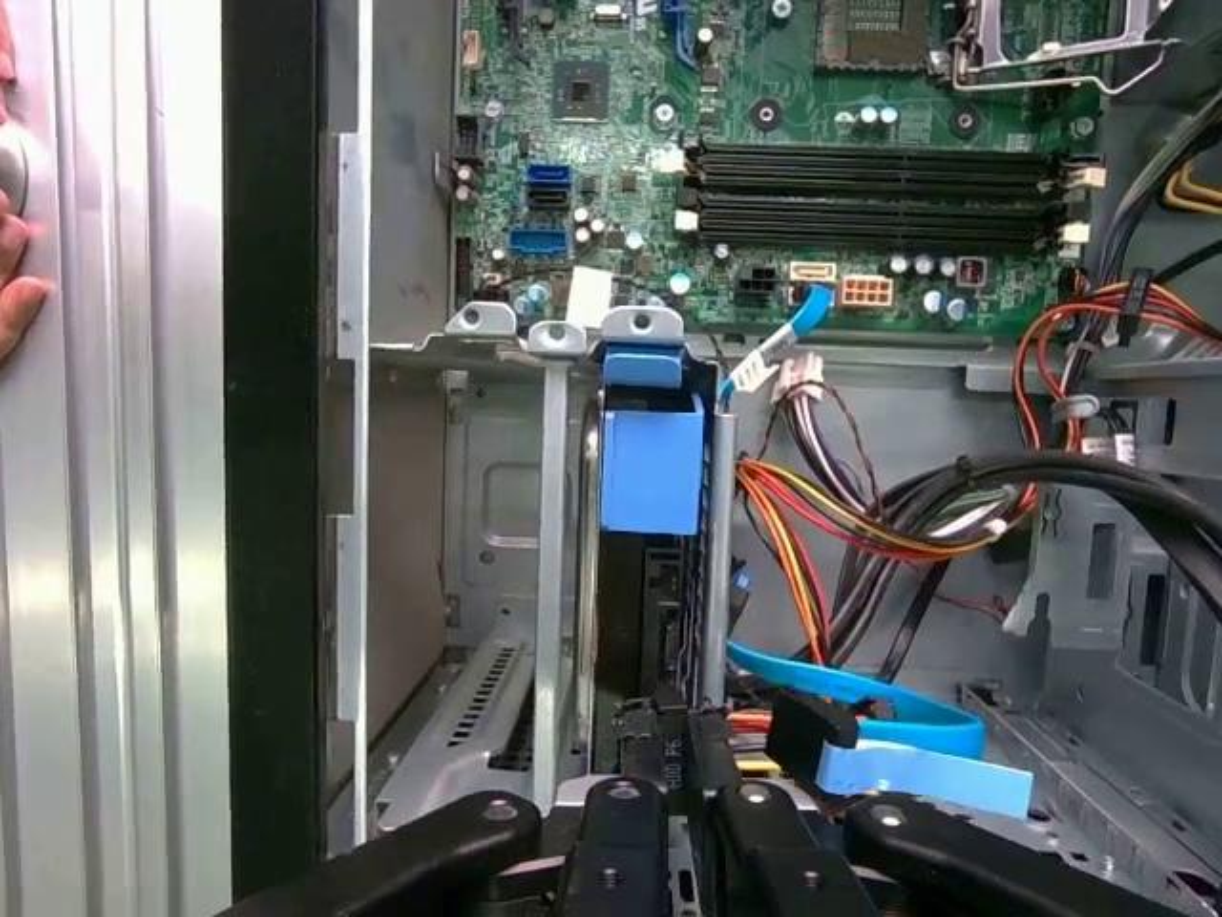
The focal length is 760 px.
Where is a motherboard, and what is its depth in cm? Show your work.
Location: (718, 153)
Edges: (453, 161), (1100, 170)
Apparent size = sqrt((1100 - 453)^2 + (170 - 161)^2) = 647 px
Real size: about 23.4 cm
Depth = focal length * real size / apparent size = 760 * 23.4 / 647 = 27.5 cm
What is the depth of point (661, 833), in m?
0.100
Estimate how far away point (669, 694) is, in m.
0.167
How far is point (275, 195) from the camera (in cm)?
14.3
